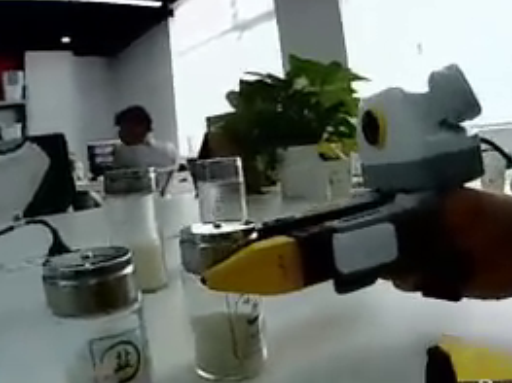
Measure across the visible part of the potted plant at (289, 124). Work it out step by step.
Real size ≈ 31.9 cm
Opposite edges: (280, 179), (301, 57)
Size in the image = √((301 − 280)² + (179 − 57)²) = 124 px
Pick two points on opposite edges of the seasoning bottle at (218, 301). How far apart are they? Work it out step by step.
Real size ≈ 3.9 cm
Opposite edges: (186, 304), (258, 298)
Size in the image = √((258 − 186)² + (304 − 298)²) = 72 px
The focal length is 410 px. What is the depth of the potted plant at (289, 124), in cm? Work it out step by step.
Depth = focal length × real size / size in the image = 410 × 31.9 / 124 = 105.5 cm
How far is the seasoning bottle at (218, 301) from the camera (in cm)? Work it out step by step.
Depth = focal length × real size / size in the image = 410 × 3.9 / 72 = 22.2 cm
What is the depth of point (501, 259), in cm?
19.0
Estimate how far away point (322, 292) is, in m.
0.340
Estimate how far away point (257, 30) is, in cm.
337.5
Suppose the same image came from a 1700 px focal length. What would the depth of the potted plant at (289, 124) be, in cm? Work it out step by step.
Depth = focal length × real size / size in the image = 1700 × 31.9 / 124 = 437.3 cm
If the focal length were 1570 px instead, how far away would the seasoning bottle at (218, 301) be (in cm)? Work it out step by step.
Depth = focal length × real size / size in the image = 1570 × 3.9 / 72 = 85.0 cm
